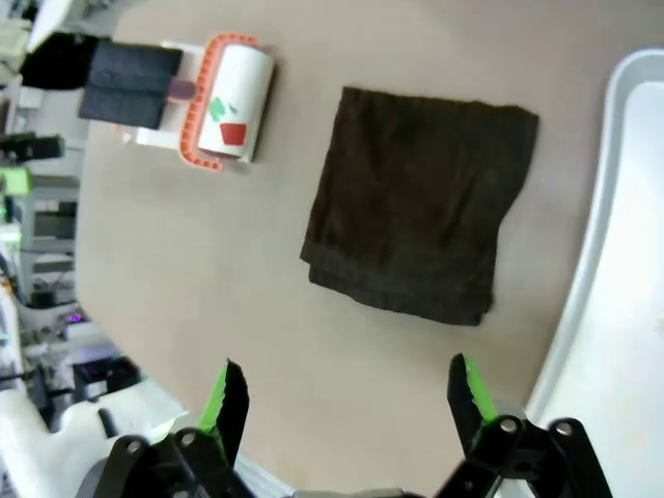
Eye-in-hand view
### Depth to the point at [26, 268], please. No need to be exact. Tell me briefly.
Estimated at 56 inches.

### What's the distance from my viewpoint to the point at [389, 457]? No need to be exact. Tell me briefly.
That's 12 inches.

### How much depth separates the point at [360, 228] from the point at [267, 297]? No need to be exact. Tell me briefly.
Close to 3 inches.

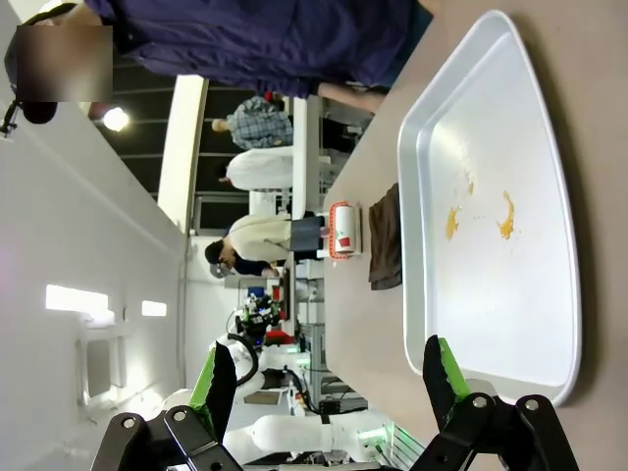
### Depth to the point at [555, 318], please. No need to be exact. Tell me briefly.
Estimated at 9 inches.

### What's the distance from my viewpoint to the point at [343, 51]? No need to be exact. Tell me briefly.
That's 25 inches.

